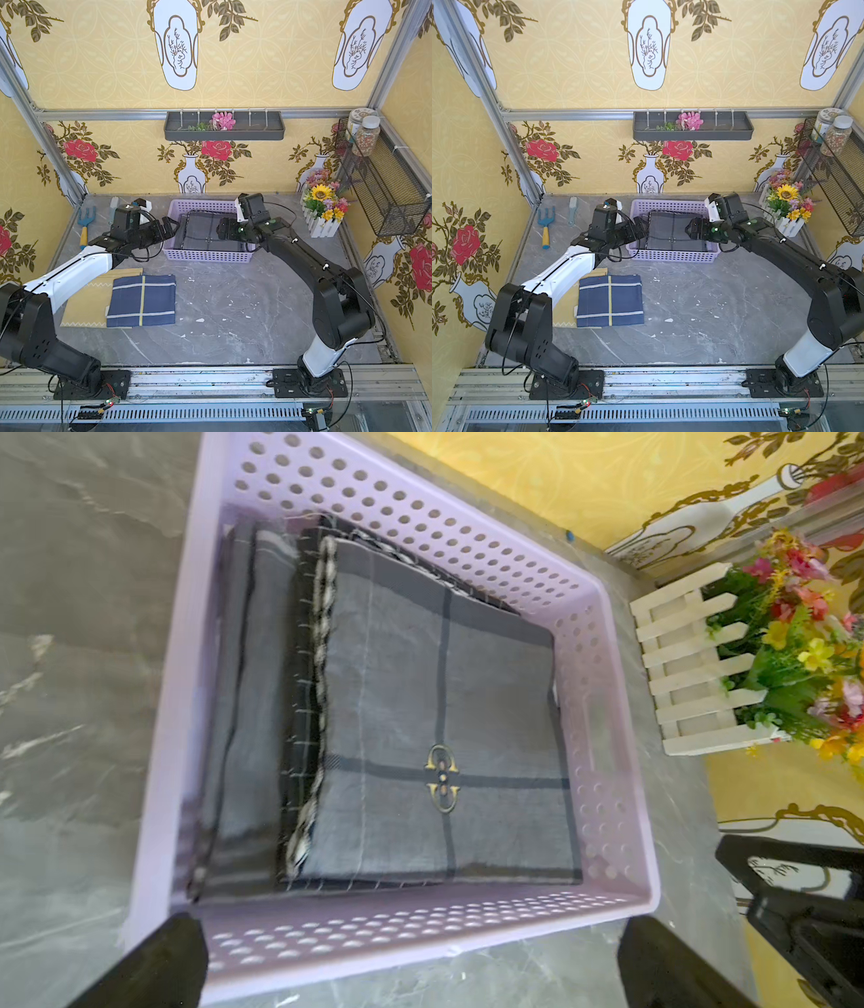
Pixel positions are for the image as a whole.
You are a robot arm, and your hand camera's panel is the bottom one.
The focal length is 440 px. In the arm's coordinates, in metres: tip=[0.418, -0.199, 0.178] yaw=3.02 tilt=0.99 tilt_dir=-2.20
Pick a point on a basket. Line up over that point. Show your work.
Basket: pixel (385, 942)
Going straight down, the gripper lands at: (215, 898)
Offset right in the image ≈ 0.063 m
Offset up in the image ≈ -0.018 m
Image right, in the arm's axes = (cos(yaw), sin(yaw)) = (cos(3.02), sin(3.02)) = (-0.993, 0.121)
Image up, in the arm's axes = (-sin(yaw), cos(yaw)) = (-0.121, -0.993)
Move = offset right * image right + offset up * image up = 0.063 * (-0.993, 0.121) + (-0.018) * (-0.121, -0.993) = (-0.060, 0.025) m
Goal = tip + move = (0.418, -0.199) + (-0.060, 0.025) = (0.358, -0.174) m
Distance to move = sqrt((-0.060)^2 + 0.025^2) = 0.065 m
Already lined up (within 0.02 m)? 0.065 >= 0.02, so no
